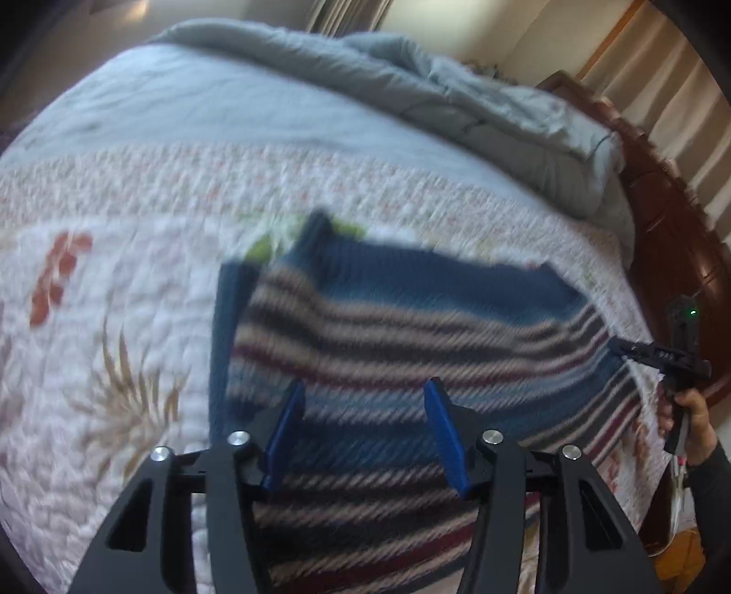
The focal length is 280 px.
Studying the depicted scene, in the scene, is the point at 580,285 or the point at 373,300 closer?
the point at 373,300

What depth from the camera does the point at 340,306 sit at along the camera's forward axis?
179 mm

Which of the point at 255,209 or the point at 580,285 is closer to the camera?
the point at 255,209

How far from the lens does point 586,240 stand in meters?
0.589

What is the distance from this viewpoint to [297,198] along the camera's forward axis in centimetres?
27.2

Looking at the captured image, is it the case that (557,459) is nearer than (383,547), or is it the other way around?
(557,459)

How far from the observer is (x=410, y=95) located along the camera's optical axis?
528mm

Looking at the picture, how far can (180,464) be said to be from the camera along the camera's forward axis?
0.061 m

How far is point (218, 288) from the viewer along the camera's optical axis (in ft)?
0.534

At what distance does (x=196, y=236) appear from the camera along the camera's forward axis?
0.642ft

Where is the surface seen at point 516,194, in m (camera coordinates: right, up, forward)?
(0.342, 0.263, 0.531)

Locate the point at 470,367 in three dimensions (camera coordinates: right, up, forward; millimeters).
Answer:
(74, -40, 183)

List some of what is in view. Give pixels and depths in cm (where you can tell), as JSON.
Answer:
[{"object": "rumpled grey-blue duvet", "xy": [457, 101], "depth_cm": 52.3}, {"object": "white floral quilted bedspread", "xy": [114, 366]}]

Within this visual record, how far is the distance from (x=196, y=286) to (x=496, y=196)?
527 mm

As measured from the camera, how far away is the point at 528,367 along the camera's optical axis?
0.673ft

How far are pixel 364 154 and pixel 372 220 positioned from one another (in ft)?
0.574

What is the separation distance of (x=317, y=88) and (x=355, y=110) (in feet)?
0.460

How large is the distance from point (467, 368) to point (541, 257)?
35.0 centimetres
